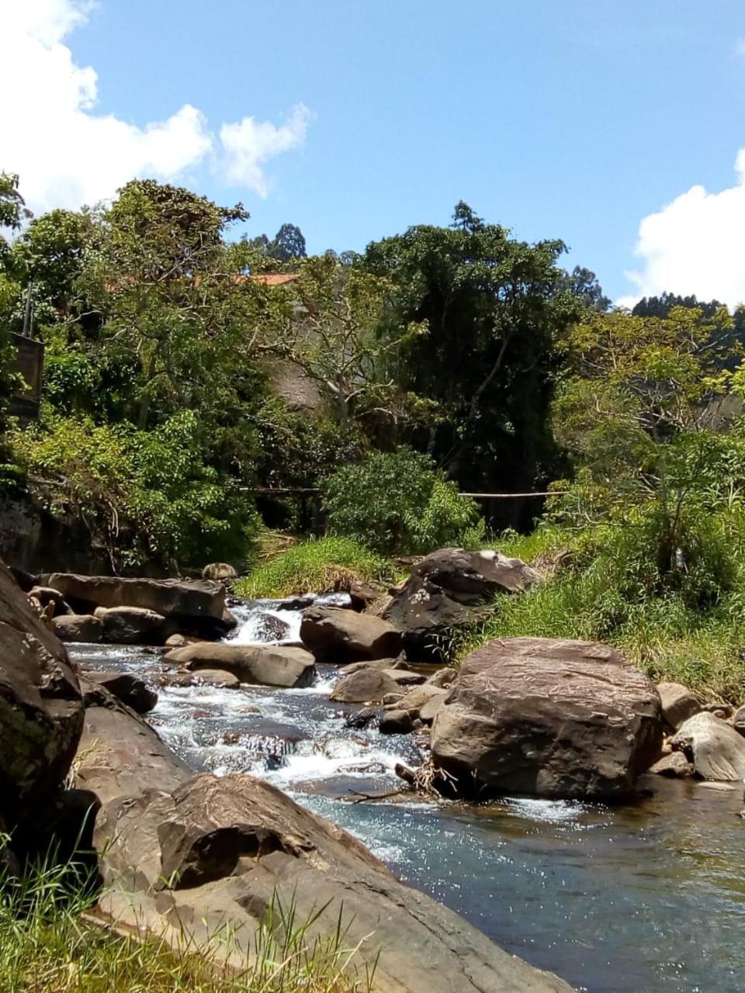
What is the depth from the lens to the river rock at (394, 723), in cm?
969.5
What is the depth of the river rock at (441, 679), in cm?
1178.1
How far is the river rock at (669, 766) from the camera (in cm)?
867.2
